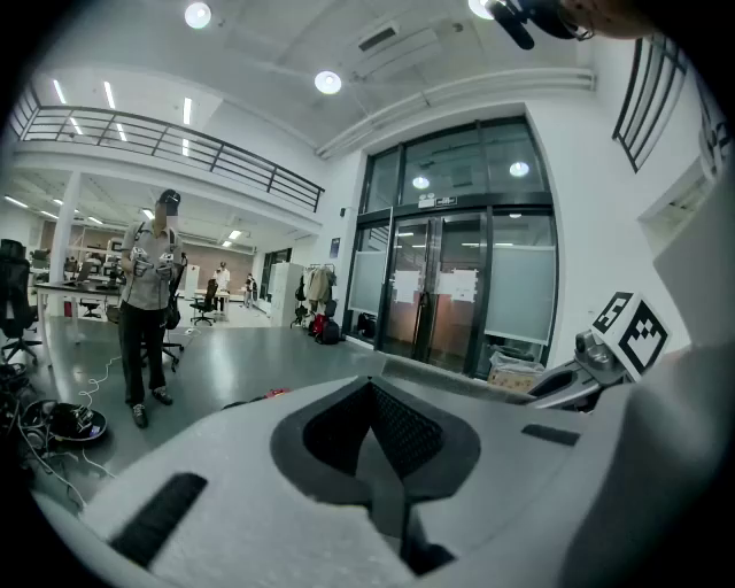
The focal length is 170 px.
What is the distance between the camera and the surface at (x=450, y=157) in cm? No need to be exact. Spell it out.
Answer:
two hundred sixty-four centimetres
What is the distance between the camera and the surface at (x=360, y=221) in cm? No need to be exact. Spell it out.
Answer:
three hundred seventy-four centimetres
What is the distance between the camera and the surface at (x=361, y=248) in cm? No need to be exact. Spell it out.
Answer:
three hundred eighty-four centimetres
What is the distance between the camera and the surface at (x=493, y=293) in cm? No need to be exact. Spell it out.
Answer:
two hundred thirteen centimetres
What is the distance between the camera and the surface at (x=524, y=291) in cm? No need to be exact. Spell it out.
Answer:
one hundred eighty-seven centimetres
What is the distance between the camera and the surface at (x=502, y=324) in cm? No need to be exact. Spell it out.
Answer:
two hundred one centimetres
